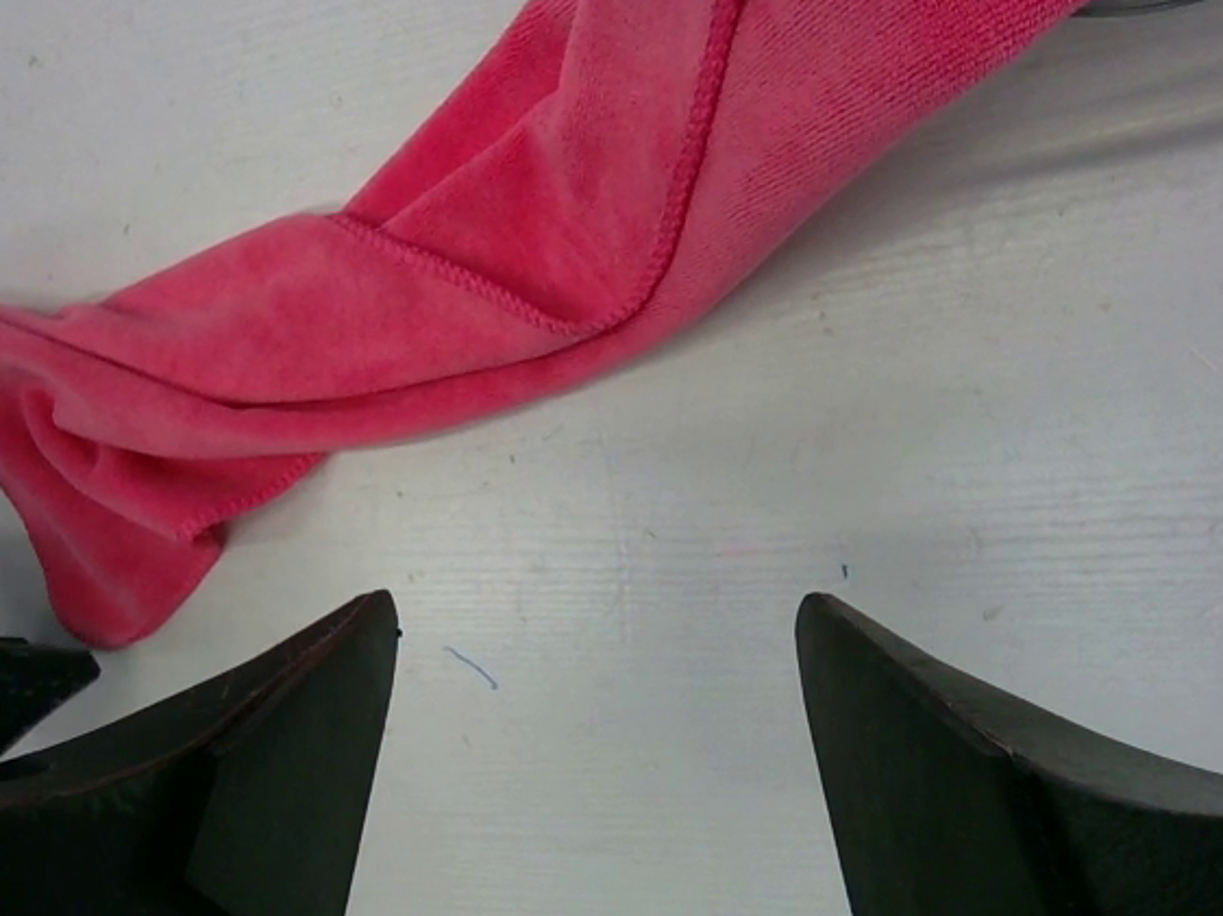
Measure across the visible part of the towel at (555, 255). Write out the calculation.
Real size ≈ 9.8 cm
Opposite edges: (459, 86), (618, 364)
Size in the image = √((618 - 459)² + (364 - 86)²) = 320 px
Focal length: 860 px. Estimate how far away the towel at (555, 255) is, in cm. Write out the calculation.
Depth = focal length × real size / size in the image = 860 × 9.8 / 320 = 26.3 cm
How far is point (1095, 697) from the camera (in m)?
0.247
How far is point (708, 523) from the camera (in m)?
0.271
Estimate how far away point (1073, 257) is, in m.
0.226
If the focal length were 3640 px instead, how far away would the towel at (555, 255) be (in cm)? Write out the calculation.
Depth = focal length × real size / size in the image = 3640 × 9.8 / 320 = 111.5 cm
